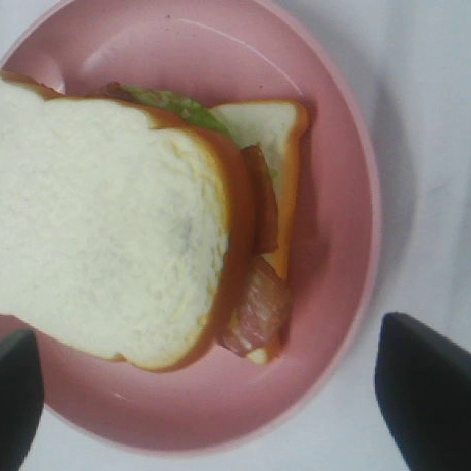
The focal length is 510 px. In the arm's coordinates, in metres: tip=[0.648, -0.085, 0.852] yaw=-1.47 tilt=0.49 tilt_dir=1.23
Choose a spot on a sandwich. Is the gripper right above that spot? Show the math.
Sandwich: at (102, 218)
Going straight down, the gripper lands at: (289, 275)
Offset right in the picture ~ -0.067 m
Offset up in the picture ~ 0.021 m
Picture right, in the arm's axes = (cos(yaw), sin(yaw)) = (cos(-1.47), sin(-1.47)) = (0.101, -0.995)
Picture up, in the arm's axes = (-sin(yaw), cos(yaw)) = (0.995, 0.101)
Move = offset right * picture right + offset up * picture up = -0.067 * (0.101, -0.995) + 0.021 * (0.995, 0.101) = (0.014, 0.069) m
Target = tip + move = (0.648, -0.085) + (0.014, 0.069) = (0.662, -0.016) m
Length of the move = sqrt(0.014**2 + 0.069**2) = 0.070 m
Lined up (within 0.02 m)? 0.070 >= 0.02, so no
